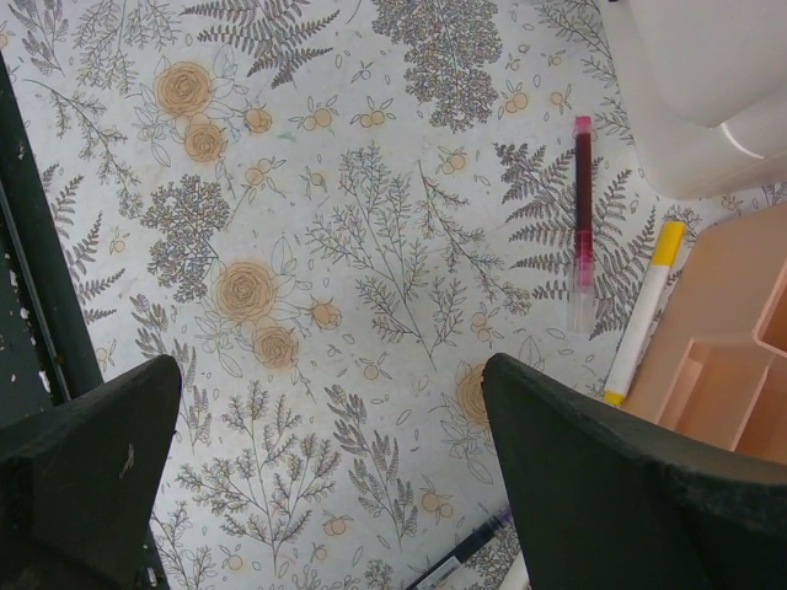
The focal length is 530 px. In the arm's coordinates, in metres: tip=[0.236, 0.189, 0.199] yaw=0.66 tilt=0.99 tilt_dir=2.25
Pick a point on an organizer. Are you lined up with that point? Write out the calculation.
Organizer: pixel (743, 375)
Going straight down, the gripper lands at: (347, 363)
Offset right in the image ≈ 0.211 m
Offset up in the image ≈ -0.008 m
Image right, in the arm's axes = (cos(yaw), sin(yaw)) = (cos(0.66), sin(0.66)) = (0.790, 0.613)
Image up, in the arm's axes = (-sin(yaw), cos(yaw)) = (-0.613, 0.790)
Move = offset right × image right + offset up × image up = 0.211 × (0.790, 0.613) + (-0.008) × (-0.613, 0.790) = (0.172, 0.123) m
Target = tip + move = (0.236, 0.189) + (0.172, 0.123) = (0.408, 0.312) m
Length of the move = √(0.172² + 0.123²) = 0.211 m
Lined up (within 0.02 m)? 0.211 ≥ 0.02, so no
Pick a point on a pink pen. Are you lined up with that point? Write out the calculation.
Pink pen: pixel (583, 295)
Going straight down, the gripper lands at: (347, 363)
Offset right in the image ≈ 0.149 m
Offset up in the image ≈ 0.041 m
Image right, in the arm's axes = (cos(yaw), sin(yaw)) = (cos(0.66), sin(0.66)) = (0.790, 0.613)
Image up, in the arm's axes = (-sin(yaw), cos(yaw)) = (-0.613, 0.790)
Move = offset right × image right + offset up × image up = 0.149 × (0.790, 0.613) + 0.041 × (-0.613, 0.790) = (0.093, 0.124) m
Target = tip + move = (0.236, 0.189) + (0.093, 0.124) = (0.329, 0.313) m
Length of the move = √(0.093² + 0.124²) = 0.155 m
Lined up (within 0.02 m)? 0.155 ≥ 0.02, so no
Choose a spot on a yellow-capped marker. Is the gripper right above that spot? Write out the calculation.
Yellow-capped marker: pixel (626, 359)
Going straight down, the gripper lands at: (347, 363)
Offset right in the image ≈ 0.174 m
Offset up in the image ≈ 0.001 m
Image right, in the arm's axes = (cos(yaw), sin(yaw)) = (cos(0.66), sin(0.66)) = (0.790, 0.613)
Image up, in the arm's axes = (-sin(yaw), cos(yaw)) = (-0.613, 0.790)
Move = offset right × image right + offset up × image up = 0.174 × (0.790, 0.613) + 0.001 × (-0.613, 0.790) = (0.137, 0.107) m
Target = tip + move = (0.236, 0.189) + (0.137, 0.107) = (0.373, 0.296) m
Length of the move = √(0.137² + 0.107²) = 0.174 m
Lined up (within 0.02 m)? 0.174 ≥ 0.02, so no
